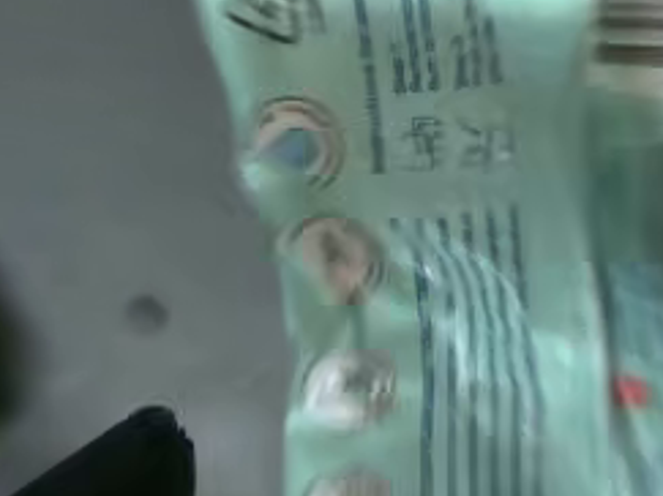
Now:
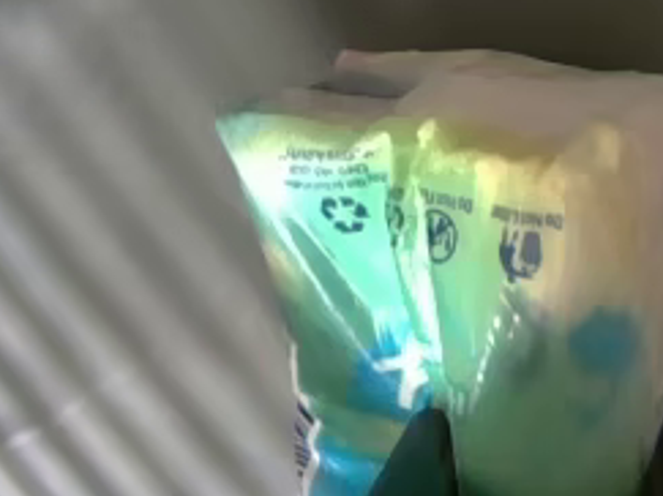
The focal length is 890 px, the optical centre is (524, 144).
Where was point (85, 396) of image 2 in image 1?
out of view
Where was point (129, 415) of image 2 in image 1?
out of view
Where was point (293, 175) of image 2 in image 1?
out of view
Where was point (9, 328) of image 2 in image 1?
out of view
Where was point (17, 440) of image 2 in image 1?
out of view
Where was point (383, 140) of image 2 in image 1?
out of view
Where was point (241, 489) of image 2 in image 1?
out of view
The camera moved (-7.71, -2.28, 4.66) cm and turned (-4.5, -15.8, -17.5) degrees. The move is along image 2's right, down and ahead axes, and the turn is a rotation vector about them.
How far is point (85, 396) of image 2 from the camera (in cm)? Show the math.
Same point in image 1: out of view, so can't triangulate
Depth ≈ 14.5 cm
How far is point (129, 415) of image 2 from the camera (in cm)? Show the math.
Same point in image 1: out of view, so can't triangulate
Depth ≈ 14.4 cm
